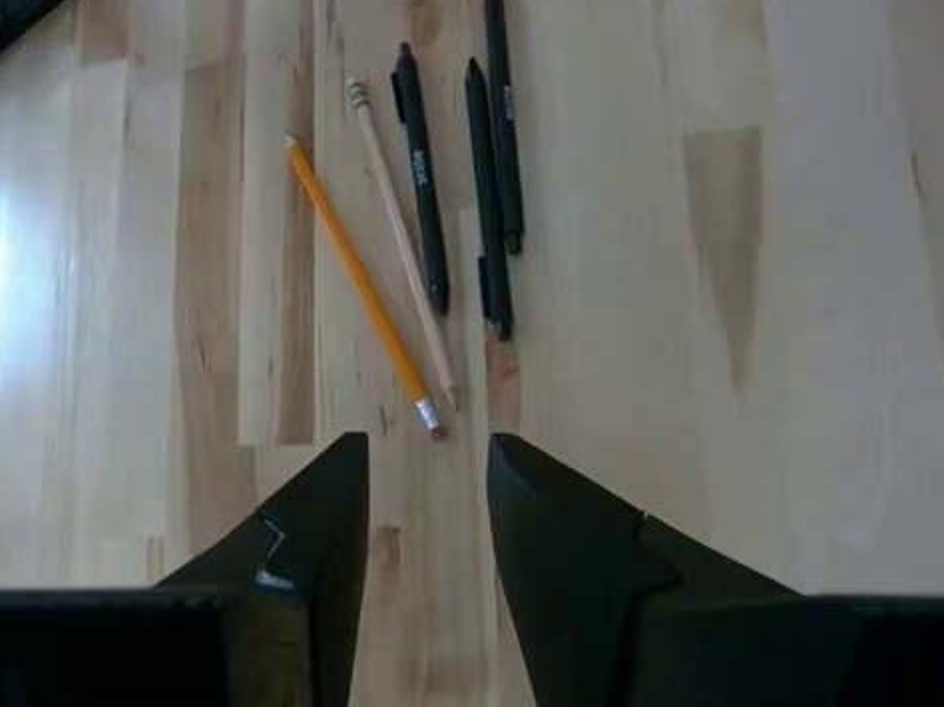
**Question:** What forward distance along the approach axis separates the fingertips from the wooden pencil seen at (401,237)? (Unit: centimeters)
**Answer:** 22.9

